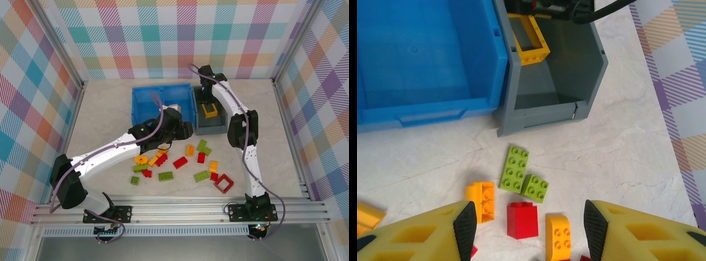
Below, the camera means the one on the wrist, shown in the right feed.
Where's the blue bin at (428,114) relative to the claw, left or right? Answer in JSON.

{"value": "left"}

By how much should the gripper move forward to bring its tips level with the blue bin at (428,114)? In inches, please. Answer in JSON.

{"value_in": 5.9}

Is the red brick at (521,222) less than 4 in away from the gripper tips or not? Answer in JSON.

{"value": false}

